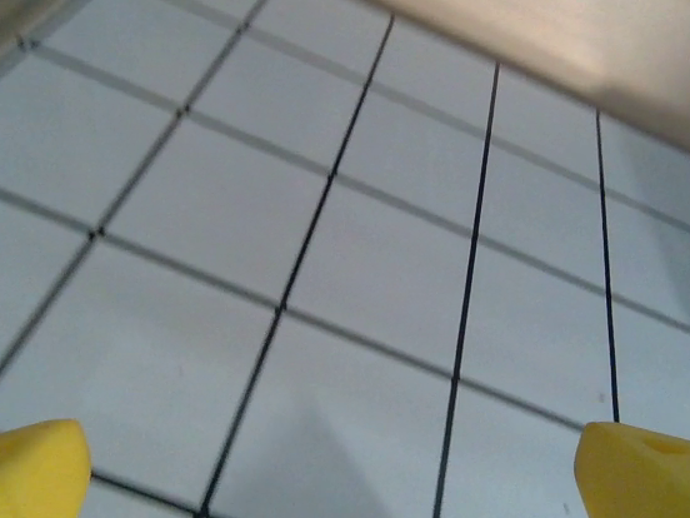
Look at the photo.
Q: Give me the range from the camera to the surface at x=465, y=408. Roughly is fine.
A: 0.26 meters
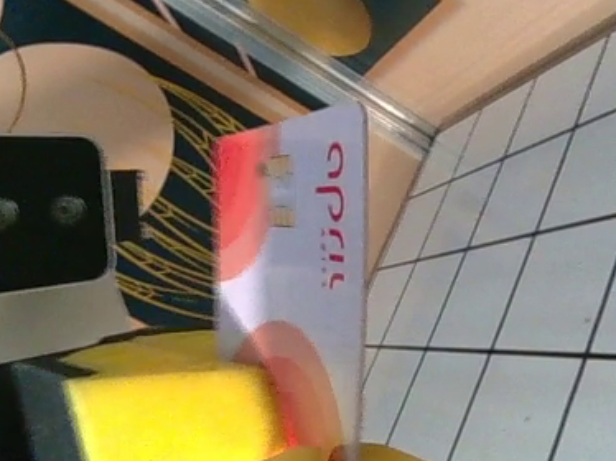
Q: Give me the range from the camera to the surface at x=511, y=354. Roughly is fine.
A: 0.45 meters
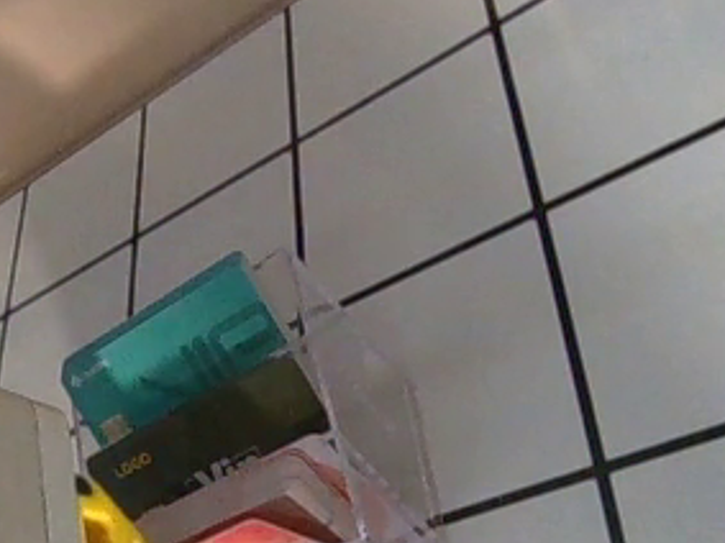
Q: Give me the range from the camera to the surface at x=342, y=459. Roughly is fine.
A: 0.29 meters
